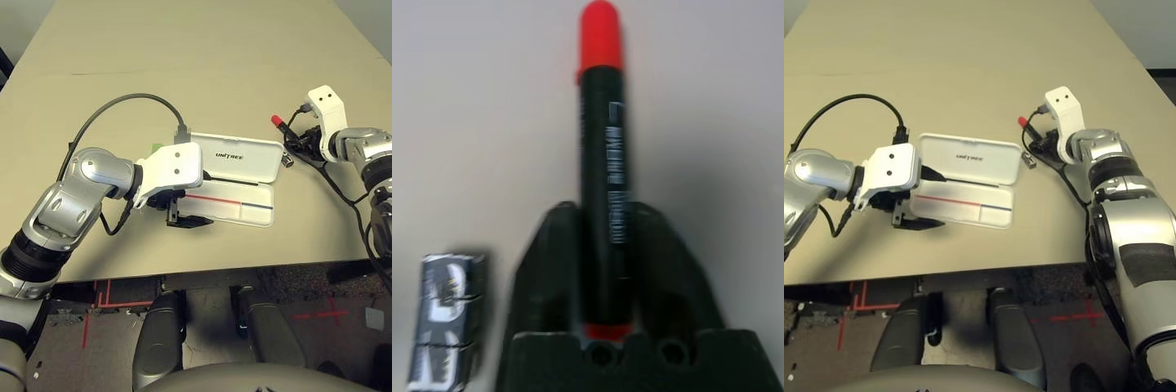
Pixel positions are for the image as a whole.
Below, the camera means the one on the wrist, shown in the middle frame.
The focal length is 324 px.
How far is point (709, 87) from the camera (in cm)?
13.5
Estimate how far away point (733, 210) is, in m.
0.12
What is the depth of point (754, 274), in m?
0.12
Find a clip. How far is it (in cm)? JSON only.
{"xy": [447, 319], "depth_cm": 9.9}
